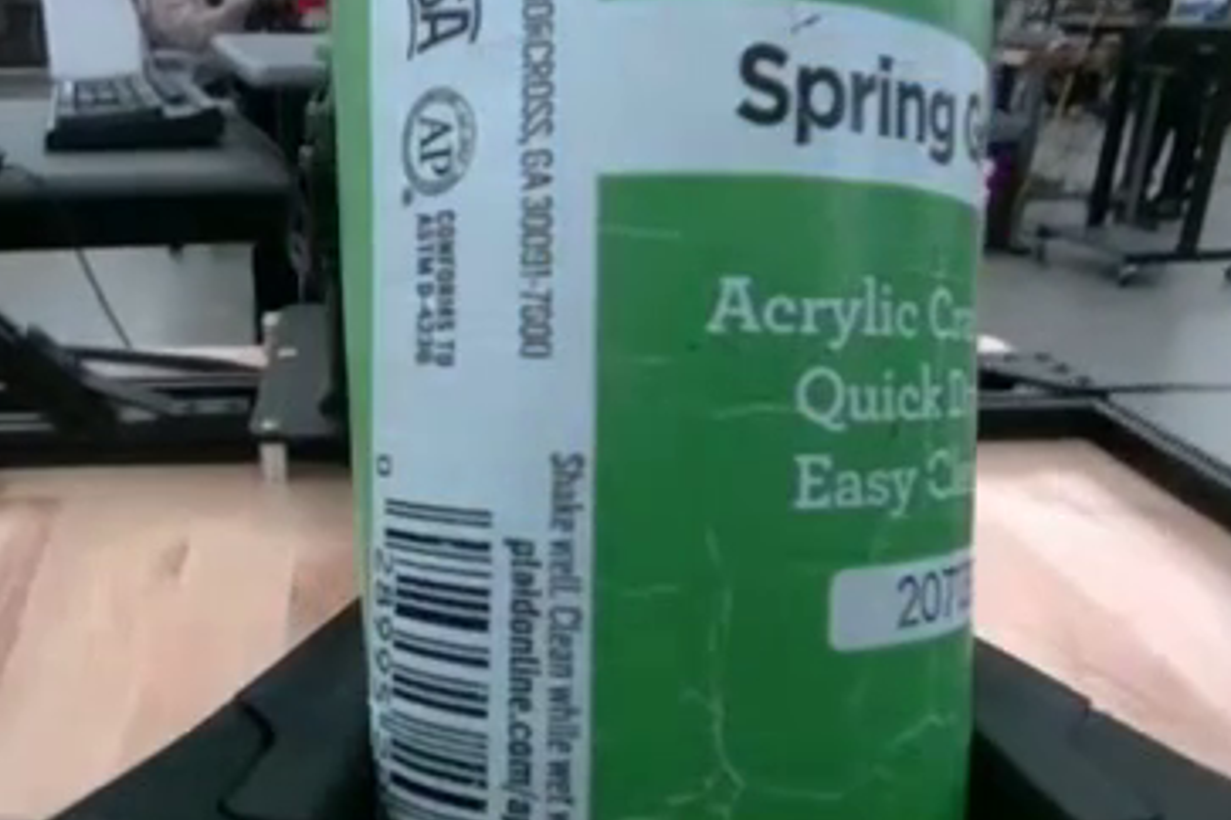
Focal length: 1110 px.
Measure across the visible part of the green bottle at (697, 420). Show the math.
Real size: about 3.9 cm
Endpoints: (357, 420), (971, 420)
Apparent size = 971 - 357 = 614 px
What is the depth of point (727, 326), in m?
0.06
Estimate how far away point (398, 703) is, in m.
0.07
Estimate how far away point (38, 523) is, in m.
0.46
